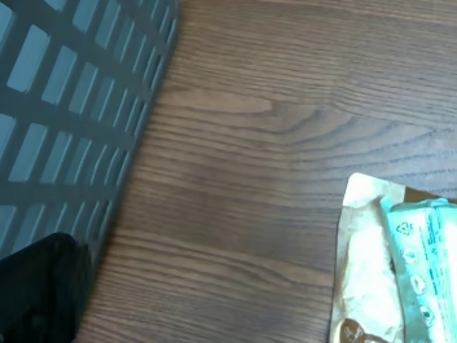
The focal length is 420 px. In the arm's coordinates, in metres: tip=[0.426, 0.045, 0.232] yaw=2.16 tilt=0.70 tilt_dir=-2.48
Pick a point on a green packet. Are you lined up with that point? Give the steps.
Green packet: at (442, 232)
Where the gripper would land, going straight down: (300, 228)
Offset right in the picture ≈ 0.097 m
Offset up in the picture ≈ -0.001 m
Picture right, in the arm's axes = (cos(yaw), sin(yaw)) = (cos(2.16), sin(2.16)) = (-0.556, 0.831)
Picture up, in the arm's axes = (-sin(yaw), cos(yaw)) = (-0.831, -0.556)
Move = offset right × picture right + offset up × picture up = 0.097 × (-0.556, 0.831) + (-0.001) × (-0.831, -0.556) = (-0.053, 0.081) m
Target = tip + move = (0.426, 0.045) + (-0.053, 0.081) = (0.373, 0.126) m
Distance to move = √((-0.053)² + 0.081²) = 0.097 m
Lined up (within 0.02 m)? 0.097 ≥ 0.02, so no
